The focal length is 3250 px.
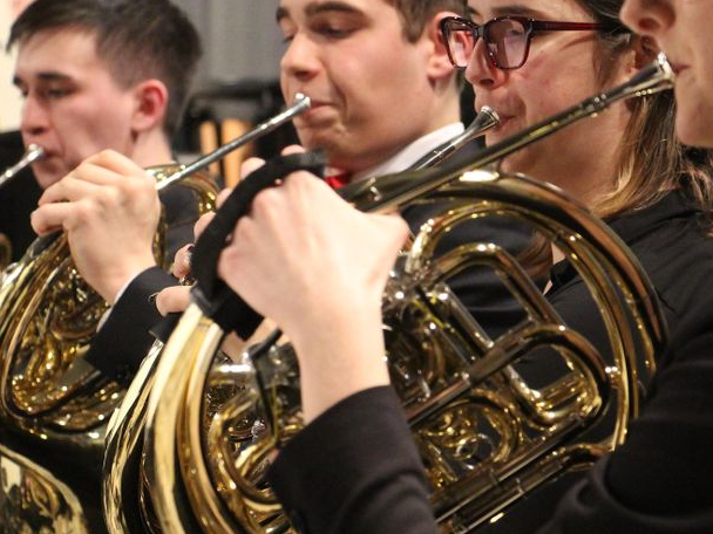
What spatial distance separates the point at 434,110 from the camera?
4.55m

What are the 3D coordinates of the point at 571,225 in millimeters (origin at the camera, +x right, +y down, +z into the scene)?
(151, -29, 2280)

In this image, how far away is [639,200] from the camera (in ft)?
10.2

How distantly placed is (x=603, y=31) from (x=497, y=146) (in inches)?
37.7

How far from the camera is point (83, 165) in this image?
3819mm

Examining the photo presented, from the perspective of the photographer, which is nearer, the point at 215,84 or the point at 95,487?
the point at 95,487

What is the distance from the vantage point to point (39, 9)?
5.59m

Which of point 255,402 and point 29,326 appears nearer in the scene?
point 255,402

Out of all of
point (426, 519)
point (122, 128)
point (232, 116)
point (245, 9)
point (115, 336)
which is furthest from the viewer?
point (245, 9)

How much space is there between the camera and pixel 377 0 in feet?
14.5

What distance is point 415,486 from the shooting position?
2036mm

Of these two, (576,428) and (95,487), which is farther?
(95,487)

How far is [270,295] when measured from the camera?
2.16m

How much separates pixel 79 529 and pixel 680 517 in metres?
2.03

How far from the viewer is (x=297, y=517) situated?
6.91ft

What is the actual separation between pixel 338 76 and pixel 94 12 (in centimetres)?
122

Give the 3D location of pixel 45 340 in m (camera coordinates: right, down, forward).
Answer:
(-0.36, 0.09, 3.78)

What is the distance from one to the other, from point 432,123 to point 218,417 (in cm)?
206

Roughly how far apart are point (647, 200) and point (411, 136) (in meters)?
1.41

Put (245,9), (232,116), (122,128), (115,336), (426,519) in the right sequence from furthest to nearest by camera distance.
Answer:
(245,9) → (232,116) → (122,128) → (115,336) → (426,519)

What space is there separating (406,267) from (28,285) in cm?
130

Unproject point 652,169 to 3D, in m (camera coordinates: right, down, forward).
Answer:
(0.29, -0.10, 3.16)

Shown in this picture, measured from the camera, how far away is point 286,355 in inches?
88.7
